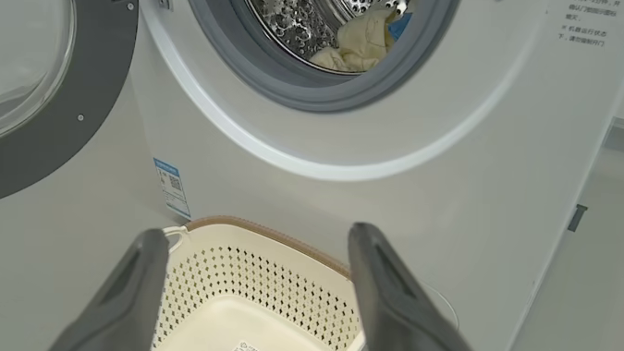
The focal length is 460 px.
Query: Report the depth value at the surface at (358, 42).
1) 0.722 metres 2) 0.428 metres
Result: 1
Query: which one closer to camera, the surface at (415, 30) or the surface at (75, 51)?
1) the surface at (75, 51) 2) the surface at (415, 30)
Result: 2
Query: Please tell me the depth of the grey seal seen at (308, 95) as seen from the camera.
1) 0.269 metres 2) 0.521 metres
Result: 2
Query: Which one is farther, camera-wise: the surface at (253, 86) or the surface at (21, 277)?
1) the surface at (253, 86) 2) the surface at (21, 277)
Result: 2
Query: How much distance separates the camera from the surface at (572, 245)?
1) 0.320 metres 2) 0.793 metres 3) 0.504 metres 4) 1.249 metres
Result: 2
Query: In this picture, how far from the camera is the surface at (182, 253)?
1) 0.369 metres 2) 1.021 metres 3) 0.222 metres 4) 0.614 metres
Result: 4
Query: What's the as-the-crow-flies distance from the grey seal seen at (308, 95) to the surface at (182, 253)?
1) 0.501 metres 2) 0.278 metres
Result: 2
